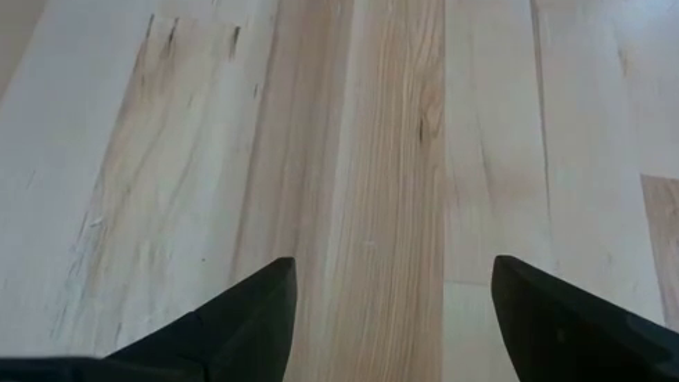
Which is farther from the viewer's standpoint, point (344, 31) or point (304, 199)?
point (344, 31)

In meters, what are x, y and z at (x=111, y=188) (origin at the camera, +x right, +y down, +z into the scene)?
(-0.082, -0.001, 0.164)

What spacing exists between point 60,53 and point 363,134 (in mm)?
126

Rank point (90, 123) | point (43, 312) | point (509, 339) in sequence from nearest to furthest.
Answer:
point (509, 339) → point (43, 312) → point (90, 123)

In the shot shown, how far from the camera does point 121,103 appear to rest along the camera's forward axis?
178 mm

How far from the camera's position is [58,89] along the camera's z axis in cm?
17.8

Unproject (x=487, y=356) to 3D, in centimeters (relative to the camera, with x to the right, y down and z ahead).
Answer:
(5.2, 5.8, 15.3)

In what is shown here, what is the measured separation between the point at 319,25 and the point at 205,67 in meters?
0.05

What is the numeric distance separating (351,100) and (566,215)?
99 millimetres

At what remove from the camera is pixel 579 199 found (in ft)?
0.59

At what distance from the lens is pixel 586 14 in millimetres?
221

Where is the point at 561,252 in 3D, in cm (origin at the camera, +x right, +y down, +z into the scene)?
(8.7, 2.4, 17.1)

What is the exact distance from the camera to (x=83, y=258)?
0.15m

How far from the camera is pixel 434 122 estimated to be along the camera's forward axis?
0.617 ft

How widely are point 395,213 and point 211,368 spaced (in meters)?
0.12

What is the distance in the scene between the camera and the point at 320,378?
14.6cm

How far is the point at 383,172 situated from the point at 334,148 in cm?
2.1

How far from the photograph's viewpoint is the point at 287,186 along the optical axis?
0.561ft

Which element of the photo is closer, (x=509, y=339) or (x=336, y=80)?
(x=509, y=339)

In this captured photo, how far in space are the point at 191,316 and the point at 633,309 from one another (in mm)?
165

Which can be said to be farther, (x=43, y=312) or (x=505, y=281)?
(x=43, y=312)

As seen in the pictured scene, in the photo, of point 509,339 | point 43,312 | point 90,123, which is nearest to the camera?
point 509,339

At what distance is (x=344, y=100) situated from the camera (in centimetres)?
18.8
